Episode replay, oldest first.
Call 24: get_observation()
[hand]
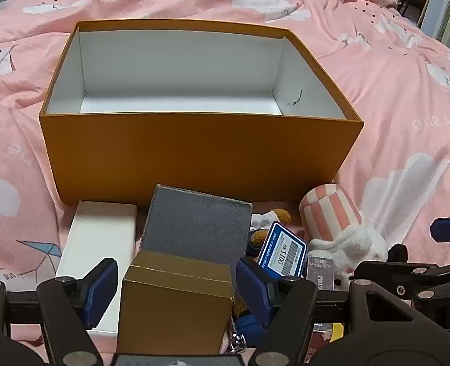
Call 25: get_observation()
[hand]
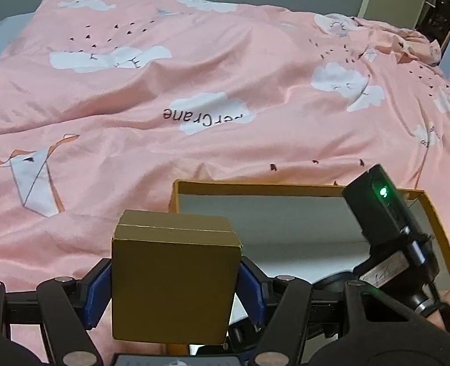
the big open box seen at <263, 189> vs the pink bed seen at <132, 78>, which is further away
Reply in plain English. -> Seen from the camera, of the big open box seen at <263, 189> and the pink bed seen at <132, 78> the further one is the pink bed.
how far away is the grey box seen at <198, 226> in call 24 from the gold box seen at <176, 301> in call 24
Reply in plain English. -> The direct distance between the gold box seen at <176, 301> in call 24 and the grey box seen at <198, 226> in call 24 works out to 7.5 cm.
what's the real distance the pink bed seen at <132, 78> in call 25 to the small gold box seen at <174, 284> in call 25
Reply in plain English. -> The segment joining the pink bed seen at <132, 78> in call 25 and the small gold box seen at <174, 284> in call 25 has a length of 40.8 cm.
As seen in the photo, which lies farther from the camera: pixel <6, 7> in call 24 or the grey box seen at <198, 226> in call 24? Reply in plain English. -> Of pixel <6, 7> in call 24 and the grey box seen at <198, 226> in call 24, the more distant from the viewpoint is pixel <6, 7> in call 24.
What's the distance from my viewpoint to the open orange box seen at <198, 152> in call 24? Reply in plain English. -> The photo places the open orange box seen at <198, 152> in call 24 at a depth of 29.3 cm.
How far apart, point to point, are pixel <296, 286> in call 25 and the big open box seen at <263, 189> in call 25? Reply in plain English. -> The real-world distance between pixel <296, 286> in call 25 and the big open box seen at <263, 189> in call 25 is approximately 19.7 cm.
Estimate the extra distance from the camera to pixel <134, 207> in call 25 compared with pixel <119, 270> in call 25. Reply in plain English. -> From the viewpoint, pixel <134, 207> in call 25 is farther than pixel <119, 270> in call 25 by approximately 20.5 cm.
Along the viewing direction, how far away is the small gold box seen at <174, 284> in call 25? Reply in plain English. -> The depth at the small gold box seen at <174, 284> in call 25 is 13.4 cm.
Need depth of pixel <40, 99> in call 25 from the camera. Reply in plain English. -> The distance between the lens and pixel <40, 99> in call 25 is 38.9 cm.
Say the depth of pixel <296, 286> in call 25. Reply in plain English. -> From where the picture was taken, pixel <296, 286> in call 25 is about 10.1 cm away.
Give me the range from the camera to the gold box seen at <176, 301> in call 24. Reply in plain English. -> The gold box seen at <176, 301> in call 24 is at a depth of 16.1 cm.
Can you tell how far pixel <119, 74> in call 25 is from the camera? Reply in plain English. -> The depth at pixel <119, 74> in call 25 is 47.2 cm.
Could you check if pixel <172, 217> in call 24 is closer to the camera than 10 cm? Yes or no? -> no
